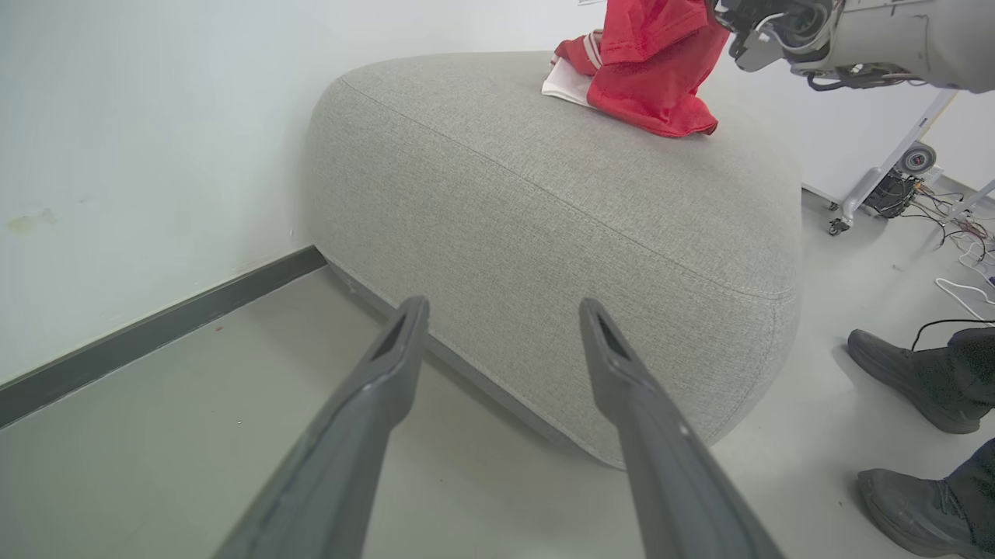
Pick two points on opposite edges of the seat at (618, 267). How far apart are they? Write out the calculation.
True size: about 54.7 cm
Edge pixels: (302, 204), (800, 304)
Apparent size = sqrt((800 - 302)^2 + (304 - 204)^2) = 508 px
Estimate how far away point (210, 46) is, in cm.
35.4
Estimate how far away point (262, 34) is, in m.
0.385
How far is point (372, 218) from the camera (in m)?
0.421
